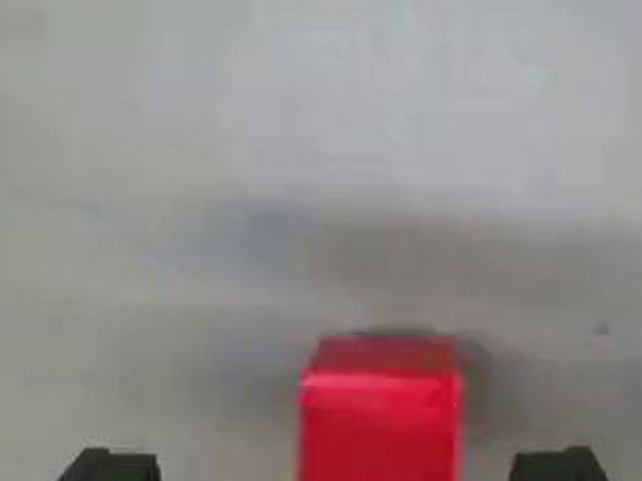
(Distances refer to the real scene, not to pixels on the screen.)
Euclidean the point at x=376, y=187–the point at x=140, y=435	0.152 m.
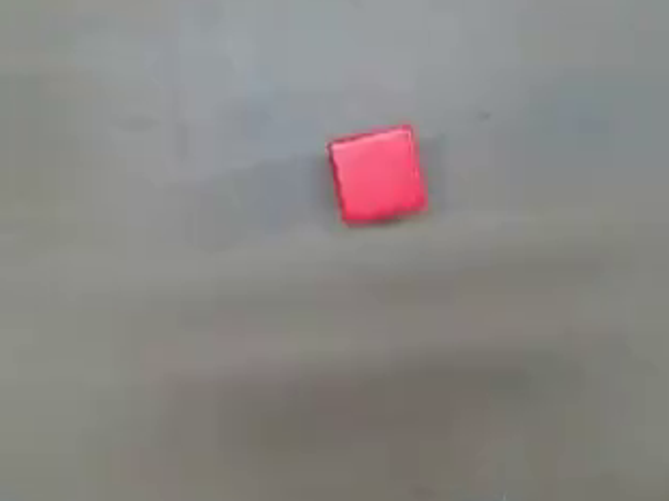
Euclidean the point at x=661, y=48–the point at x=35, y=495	0.555 m.
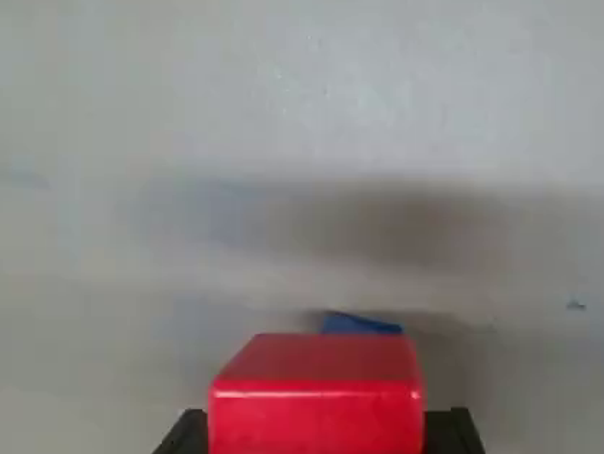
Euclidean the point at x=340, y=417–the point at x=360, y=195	0.116 m.
